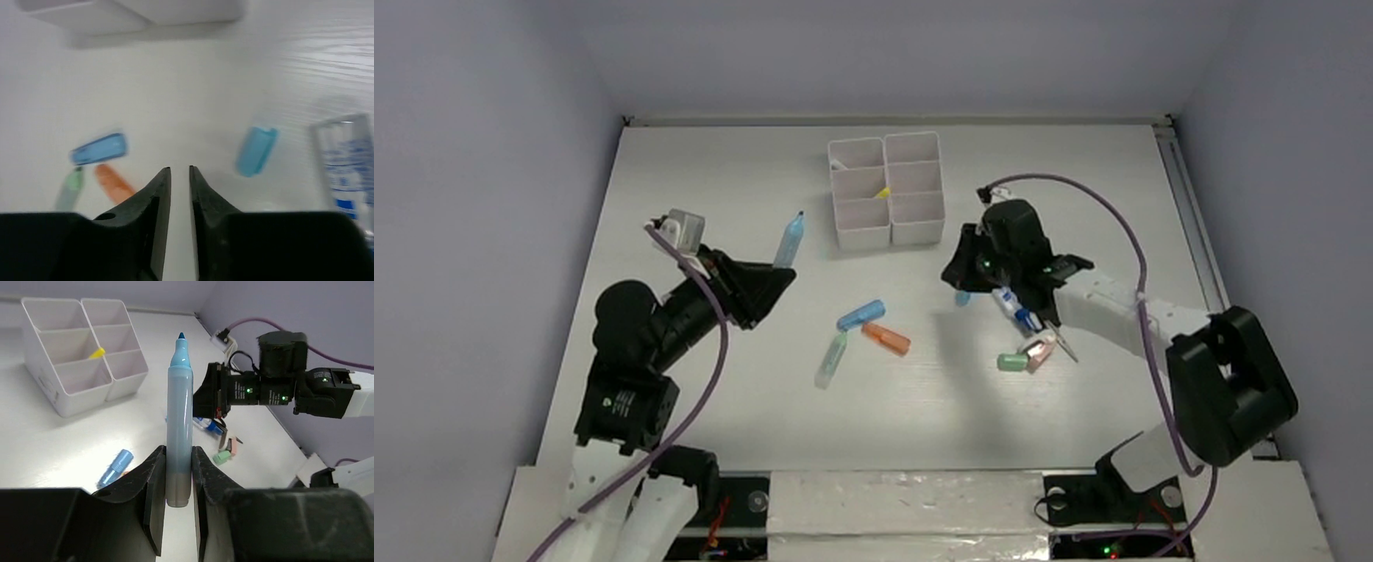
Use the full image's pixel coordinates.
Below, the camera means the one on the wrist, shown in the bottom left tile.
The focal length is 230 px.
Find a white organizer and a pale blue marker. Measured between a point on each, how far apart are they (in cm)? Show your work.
White organizer: pixel (64, 401), depth ≈ 38.0 cm
Pale blue marker: pixel (179, 415), depth ≈ 12.8 cm
Offset in the image plane ≈ 20.5 cm
Depth offset = 38.0 - 12.8 = 25.2 cm
Total distance = sqrt(offset in the image plane^2 + depth offset^2) = sqrt(20.5^2 + 25.2^2) = 32.5 cm
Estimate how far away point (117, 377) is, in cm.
50.8
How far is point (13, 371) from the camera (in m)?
0.417
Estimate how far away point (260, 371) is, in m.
0.360
